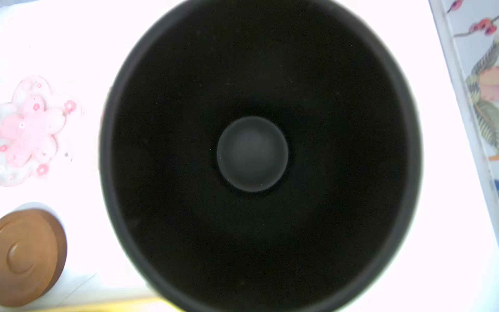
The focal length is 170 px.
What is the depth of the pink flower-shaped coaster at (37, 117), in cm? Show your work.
Physical span ≈ 14.0 cm
Edges: (40, 77), (40, 175)
Span in pixels = 175 − 77 = 98 px
Distance from the camera = focal length × physical span / span in pixels = 170 × 14.0 / 98 = 24.3 cm
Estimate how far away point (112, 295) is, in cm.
21.8
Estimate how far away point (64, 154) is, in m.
0.24
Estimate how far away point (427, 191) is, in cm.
20.9
